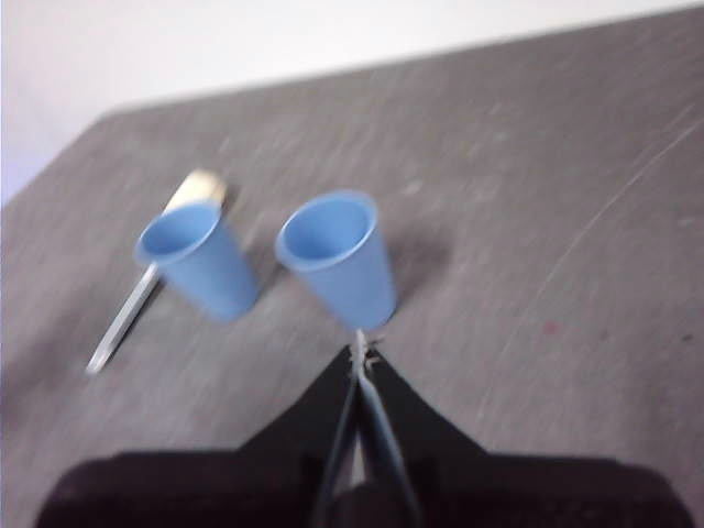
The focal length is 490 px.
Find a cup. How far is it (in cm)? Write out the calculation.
Location: (328, 242)
Endpoints: (302, 206), (395, 297)
Apparent size = √((395 − 302)² + (297 − 206)²) = 130 px
Actual size ≈ 11.5 cm
Distance = focal length × actual size ÷ apparent size = 490 × 11.5 ÷ 130 = 43.3 cm
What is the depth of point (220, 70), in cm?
90.3
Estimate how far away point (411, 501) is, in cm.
7.3
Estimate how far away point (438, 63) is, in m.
0.738
